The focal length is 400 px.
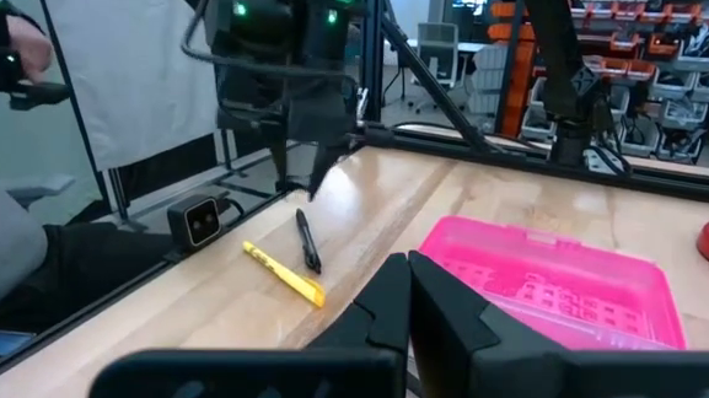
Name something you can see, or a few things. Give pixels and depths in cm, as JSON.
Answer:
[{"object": "pen", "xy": [307, 242], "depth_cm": 42.0}]

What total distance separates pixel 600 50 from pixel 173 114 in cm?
208.1

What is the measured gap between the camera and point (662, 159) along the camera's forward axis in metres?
1.671

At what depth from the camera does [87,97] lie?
5.674 feet

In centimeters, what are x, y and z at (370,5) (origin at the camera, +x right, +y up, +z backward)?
(2.6, 31.1, -63.9)

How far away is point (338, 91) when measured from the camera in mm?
376

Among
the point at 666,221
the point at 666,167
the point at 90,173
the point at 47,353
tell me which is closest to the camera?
the point at 47,353

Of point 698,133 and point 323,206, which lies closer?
point 323,206

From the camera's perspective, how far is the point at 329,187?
0.565 metres

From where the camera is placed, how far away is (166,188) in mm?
2181

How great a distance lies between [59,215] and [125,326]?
1.827m

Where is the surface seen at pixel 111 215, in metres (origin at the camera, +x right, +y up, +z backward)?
(-1.181, -0.081, -1.962)

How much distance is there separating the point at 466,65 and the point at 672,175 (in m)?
2.929

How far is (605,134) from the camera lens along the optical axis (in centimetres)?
58.5

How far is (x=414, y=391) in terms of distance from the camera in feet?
0.874

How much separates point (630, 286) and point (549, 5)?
0.362 meters

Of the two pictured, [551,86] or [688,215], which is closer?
[688,215]

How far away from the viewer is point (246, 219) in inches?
18.76
